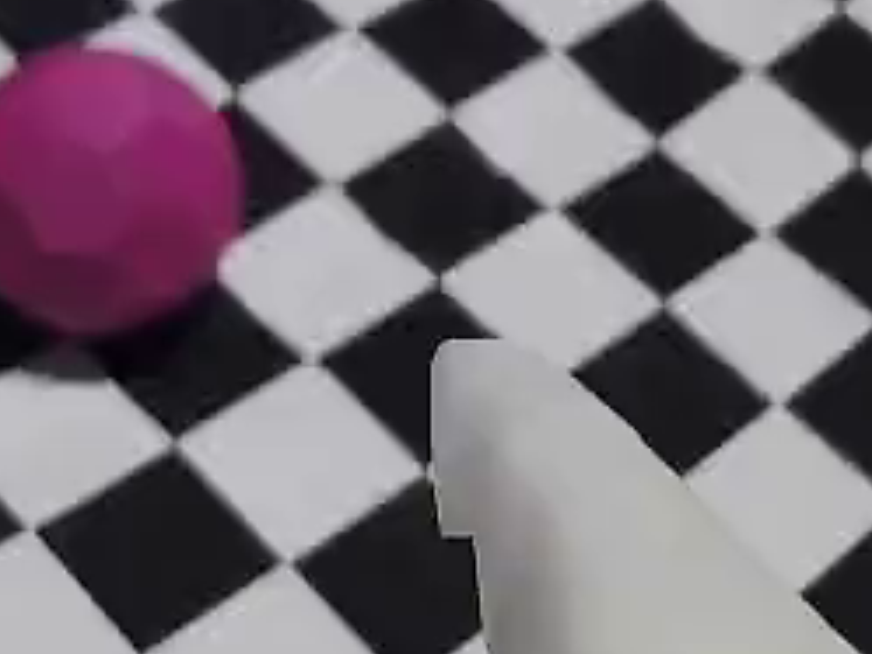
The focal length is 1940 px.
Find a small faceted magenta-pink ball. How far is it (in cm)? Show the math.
Position in the image: (99, 173)
Edge pixels: (98, 50), (98, 333)
Size in the image = 333 - 50 = 283 px
Physical size: about 3.2 cm
Depth = focal length * physical size / size in the image = 1940 * 3.2 / 283 = 21.9 cm
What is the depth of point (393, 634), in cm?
20.0
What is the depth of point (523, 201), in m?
0.245
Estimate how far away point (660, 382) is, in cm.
22.4
